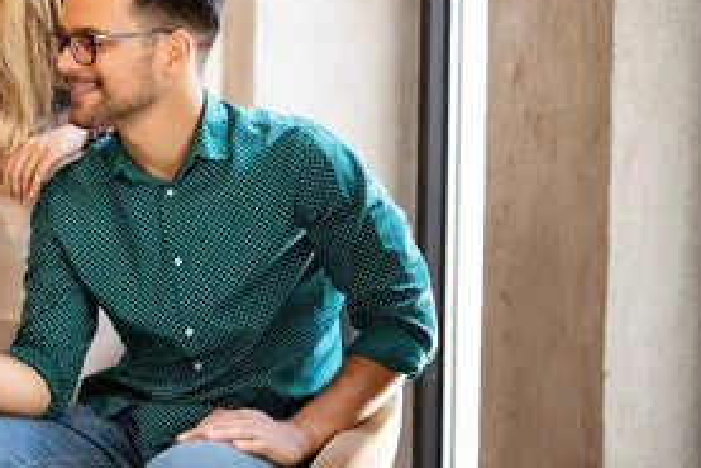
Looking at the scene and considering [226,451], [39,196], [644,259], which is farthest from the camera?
[39,196]

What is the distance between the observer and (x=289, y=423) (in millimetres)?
2058

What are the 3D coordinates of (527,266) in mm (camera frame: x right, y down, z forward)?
(231, 43, 1821)

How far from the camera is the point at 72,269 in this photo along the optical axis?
86.9 inches

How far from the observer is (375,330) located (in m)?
2.13

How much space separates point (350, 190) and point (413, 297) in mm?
193

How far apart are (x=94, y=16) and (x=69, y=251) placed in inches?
15.1

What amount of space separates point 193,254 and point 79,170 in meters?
0.26

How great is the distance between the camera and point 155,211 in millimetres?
2163

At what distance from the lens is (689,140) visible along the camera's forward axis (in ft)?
5.24

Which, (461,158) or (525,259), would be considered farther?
(461,158)

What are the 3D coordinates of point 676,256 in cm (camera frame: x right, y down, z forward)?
(37, 3, 161)

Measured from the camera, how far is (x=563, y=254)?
171 centimetres

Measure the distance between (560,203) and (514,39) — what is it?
0.26 meters

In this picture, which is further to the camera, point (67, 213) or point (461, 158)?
point (461, 158)

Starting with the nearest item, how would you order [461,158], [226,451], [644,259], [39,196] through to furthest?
[644,259], [226,451], [39,196], [461,158]

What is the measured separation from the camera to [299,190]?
215 cm

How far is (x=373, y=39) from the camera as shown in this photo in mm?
3108

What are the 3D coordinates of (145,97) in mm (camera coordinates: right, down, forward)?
(-325, -217, 2135)

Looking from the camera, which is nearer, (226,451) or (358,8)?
(226,451)

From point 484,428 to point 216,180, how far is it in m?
0.57

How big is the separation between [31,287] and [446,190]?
1.13 m

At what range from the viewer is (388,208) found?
7.11 feet
